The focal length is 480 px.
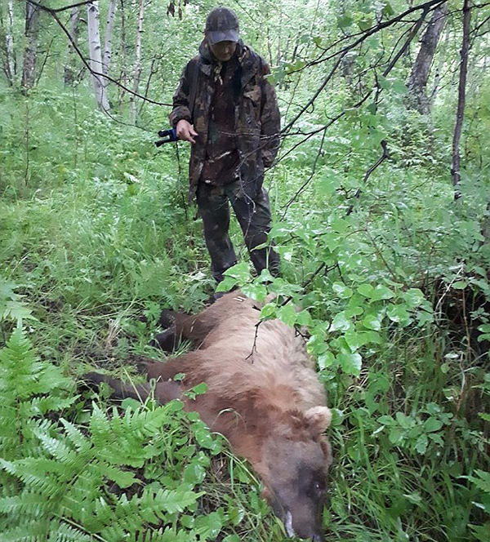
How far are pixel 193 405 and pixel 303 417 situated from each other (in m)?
0.81

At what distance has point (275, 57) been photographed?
1694 centimetres

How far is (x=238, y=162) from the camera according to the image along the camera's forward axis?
4.71 m

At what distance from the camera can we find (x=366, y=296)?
7.44ft

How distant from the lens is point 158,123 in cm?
877

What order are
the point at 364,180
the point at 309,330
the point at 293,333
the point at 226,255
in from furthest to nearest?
the point at 226,255, the point at 293,333, the point at 364,180, the point at 309,330

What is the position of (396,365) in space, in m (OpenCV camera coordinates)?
(1.05, 0.65, 3.35)

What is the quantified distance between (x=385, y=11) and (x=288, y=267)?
9.47 ft

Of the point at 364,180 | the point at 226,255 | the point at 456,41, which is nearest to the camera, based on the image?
the point at 364,180

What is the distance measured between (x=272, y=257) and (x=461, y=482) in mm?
2785

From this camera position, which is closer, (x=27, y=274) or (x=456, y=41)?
(x=27, y=274)

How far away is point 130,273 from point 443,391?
3.06m

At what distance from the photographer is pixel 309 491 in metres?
2.90

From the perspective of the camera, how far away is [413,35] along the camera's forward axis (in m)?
2.21

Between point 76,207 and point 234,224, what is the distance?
1.88 meters

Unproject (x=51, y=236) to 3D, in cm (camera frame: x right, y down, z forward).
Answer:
(-205, -37, 514)

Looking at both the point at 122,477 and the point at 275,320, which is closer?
the point at 122,477

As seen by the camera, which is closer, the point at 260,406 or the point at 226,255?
the point at 260,406

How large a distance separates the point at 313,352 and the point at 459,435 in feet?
4.21

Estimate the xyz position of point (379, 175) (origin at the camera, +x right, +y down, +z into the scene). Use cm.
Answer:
(168, -119, 605)

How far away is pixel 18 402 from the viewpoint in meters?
2.57

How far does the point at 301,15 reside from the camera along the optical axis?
14.6 m

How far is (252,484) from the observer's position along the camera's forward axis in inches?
116
